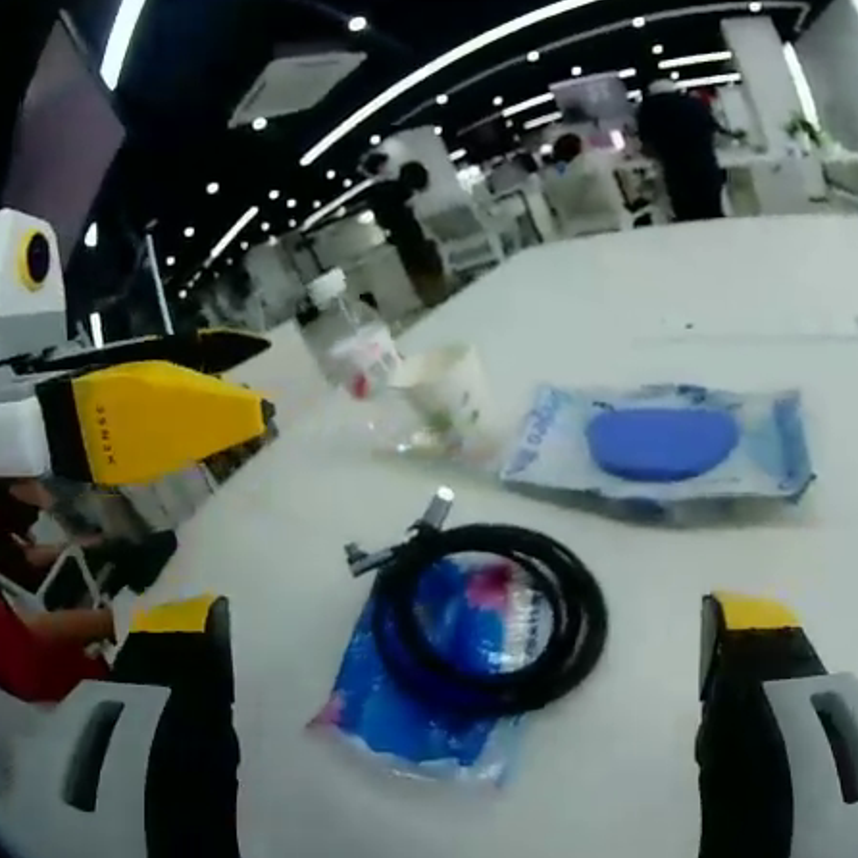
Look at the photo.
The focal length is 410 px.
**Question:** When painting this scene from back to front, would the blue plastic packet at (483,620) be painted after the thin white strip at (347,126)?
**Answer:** Yes

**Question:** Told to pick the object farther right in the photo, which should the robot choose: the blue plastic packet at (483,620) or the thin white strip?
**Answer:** The blue plastic packet

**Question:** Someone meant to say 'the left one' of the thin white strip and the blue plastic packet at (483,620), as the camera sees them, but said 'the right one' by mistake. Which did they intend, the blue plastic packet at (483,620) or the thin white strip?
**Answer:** The thin white strip

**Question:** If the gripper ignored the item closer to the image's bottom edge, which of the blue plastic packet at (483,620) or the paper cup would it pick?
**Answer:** The paper cup

